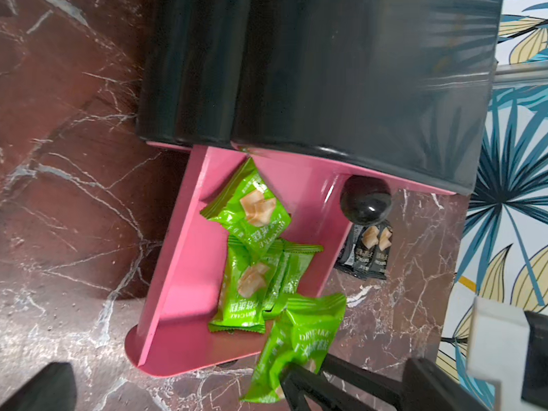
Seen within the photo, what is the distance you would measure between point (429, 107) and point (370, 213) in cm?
6.3

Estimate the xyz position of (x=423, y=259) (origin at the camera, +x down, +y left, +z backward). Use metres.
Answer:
(0.089, -0.266, -0.674)

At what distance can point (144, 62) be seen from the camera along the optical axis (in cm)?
25.7

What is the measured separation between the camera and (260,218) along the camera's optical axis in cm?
25.3

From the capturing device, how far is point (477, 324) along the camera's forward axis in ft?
0.569

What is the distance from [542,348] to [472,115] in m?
0.127

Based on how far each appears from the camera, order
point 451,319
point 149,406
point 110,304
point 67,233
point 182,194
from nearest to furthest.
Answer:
point 182,194 < point 67,233 < point 110,304 < point 149,406 < point 451,319

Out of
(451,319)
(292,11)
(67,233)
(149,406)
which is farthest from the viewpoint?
(451,319)

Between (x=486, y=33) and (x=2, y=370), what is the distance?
378 millimetres

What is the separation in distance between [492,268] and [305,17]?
32.05 inches

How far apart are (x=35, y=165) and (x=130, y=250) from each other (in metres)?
0.093

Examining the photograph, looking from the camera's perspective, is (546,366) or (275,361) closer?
(546,366)

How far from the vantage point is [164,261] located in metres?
0.222

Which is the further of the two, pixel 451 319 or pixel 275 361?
pixel 451 319

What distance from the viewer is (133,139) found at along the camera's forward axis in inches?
10.26

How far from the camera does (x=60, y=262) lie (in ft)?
0.777

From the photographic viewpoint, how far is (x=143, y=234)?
11.01 inches

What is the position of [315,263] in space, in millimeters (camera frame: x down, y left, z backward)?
(51, -38, -343)

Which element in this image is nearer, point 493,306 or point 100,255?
point 493,306

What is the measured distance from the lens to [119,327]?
277 millimetres

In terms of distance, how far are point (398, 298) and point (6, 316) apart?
56.7 centimetres

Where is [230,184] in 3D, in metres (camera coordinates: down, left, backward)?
(-0.015, 0.032, -0.241)

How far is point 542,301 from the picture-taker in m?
0.736
